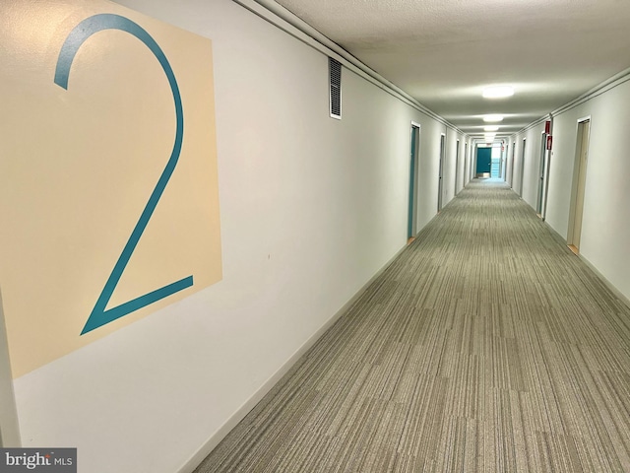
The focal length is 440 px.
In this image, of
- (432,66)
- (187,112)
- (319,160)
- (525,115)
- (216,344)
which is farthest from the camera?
(525,115)

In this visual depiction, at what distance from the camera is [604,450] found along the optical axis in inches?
88.3

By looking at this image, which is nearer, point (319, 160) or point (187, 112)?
point (187, 112)

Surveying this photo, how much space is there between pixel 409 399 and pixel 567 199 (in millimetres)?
6026

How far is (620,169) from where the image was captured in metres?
4.71

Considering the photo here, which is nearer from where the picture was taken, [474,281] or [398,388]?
[398,388]

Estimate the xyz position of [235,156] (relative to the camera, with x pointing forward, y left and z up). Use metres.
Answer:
(2.31, 0.42, 0.42)

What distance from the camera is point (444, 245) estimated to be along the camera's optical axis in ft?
24.1

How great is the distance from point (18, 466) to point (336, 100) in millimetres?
3205

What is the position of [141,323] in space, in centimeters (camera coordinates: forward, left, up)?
(172, 68, -34)

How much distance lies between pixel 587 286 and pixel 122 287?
5127 mm

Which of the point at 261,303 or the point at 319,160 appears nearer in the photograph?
the point at 261,303

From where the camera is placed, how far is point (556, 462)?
2.17 metres

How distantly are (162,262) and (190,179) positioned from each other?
1.28ft

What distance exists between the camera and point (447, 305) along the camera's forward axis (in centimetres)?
443

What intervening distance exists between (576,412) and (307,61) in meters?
2.85

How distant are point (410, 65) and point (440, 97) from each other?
2482mm

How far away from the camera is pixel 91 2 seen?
1.41 m

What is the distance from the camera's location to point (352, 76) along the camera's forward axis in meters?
4.18

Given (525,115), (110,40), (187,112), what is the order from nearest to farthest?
(110,40)
(187,112)
(525,115)

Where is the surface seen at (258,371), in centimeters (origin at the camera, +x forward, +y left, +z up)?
(271, 35, -83)

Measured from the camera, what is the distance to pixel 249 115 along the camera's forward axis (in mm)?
2430

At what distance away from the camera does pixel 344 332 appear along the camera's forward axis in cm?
382
